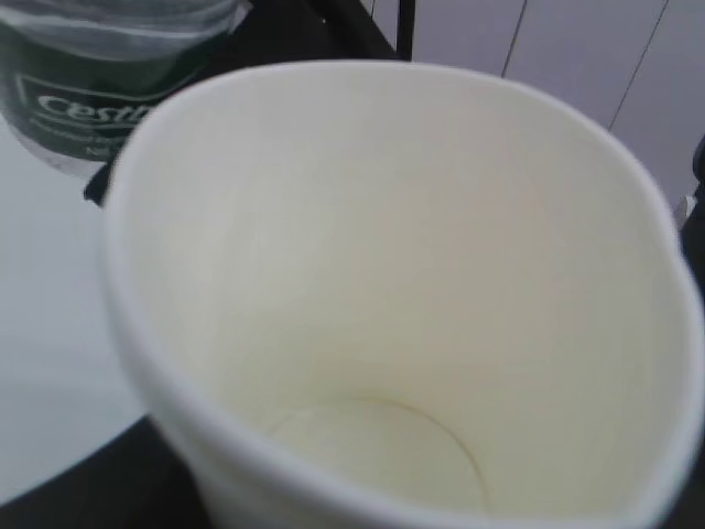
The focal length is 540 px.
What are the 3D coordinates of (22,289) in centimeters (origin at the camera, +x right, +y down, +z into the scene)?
(-23.6, 3.0, 39.1)

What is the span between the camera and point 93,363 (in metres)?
0.350

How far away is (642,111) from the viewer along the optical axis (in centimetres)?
120.0

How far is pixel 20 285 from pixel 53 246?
0.047 meters

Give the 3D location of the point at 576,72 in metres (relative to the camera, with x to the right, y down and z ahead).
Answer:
(0.479, -0.374, 1.170)

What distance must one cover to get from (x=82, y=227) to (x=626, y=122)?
1162mm

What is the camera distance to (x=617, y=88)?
1.176m

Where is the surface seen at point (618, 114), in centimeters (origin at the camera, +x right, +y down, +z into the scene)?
(59.3, -29.6, 121.9)

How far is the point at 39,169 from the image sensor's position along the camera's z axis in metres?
0.508

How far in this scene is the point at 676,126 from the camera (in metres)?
1.208

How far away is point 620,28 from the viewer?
1084 millimetres

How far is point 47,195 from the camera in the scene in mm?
479

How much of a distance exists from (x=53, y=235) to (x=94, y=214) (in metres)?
0.038

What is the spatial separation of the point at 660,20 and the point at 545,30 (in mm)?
219

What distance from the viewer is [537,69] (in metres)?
1.184

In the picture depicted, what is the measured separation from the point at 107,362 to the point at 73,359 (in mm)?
21

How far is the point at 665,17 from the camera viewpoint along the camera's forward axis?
1.094m
